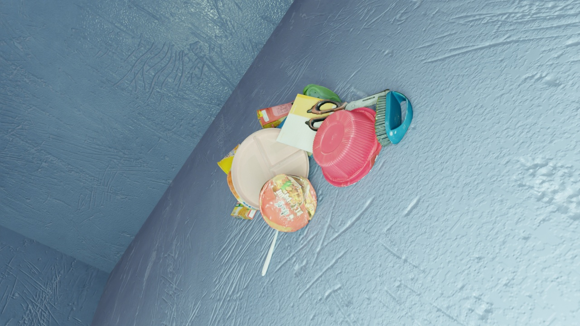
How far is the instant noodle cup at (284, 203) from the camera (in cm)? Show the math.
Opposite edges: (259, 203), (317, 203)
Actual size across the line of sight: about 14.1 cm
Size in the image = 317 - 259 = 58 px
Focal length: about 420 px
Distance = focal length * actual size / size in the image = 420 * 14.1 / 58 = 102.1 cm
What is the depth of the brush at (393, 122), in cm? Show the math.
Opposite edges: (393, 90), (393, 144)
Actual size across the line of sight: about 10.9 cm
Size in the image = 144 - 90 = 54 px
Distance = focal length * actual size / size in the image = 420 * 10.9 / 54 = 84.8 cm
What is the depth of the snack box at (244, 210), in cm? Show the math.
Opposite edges: (233, 208), (253, 218)
Actual size across the line of sight: about 7.4 cm
Size in the image = sqrt((253 - 233)^2 + (218 - 208)^2) = 22 px
Distance = focal length * actual size / size in the image = 420 * 7.4 / 22 = 141.3 cm
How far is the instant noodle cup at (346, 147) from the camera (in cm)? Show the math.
Opposite edges: (346, 110), (346, 186)
Actual size across the line of sight: about 17.0 cm
Size in the image = 186 - 110 = 76 px
Distance = focal length * actual size / size in the image = 420 * 17.0 / 76 = 93.9 cm
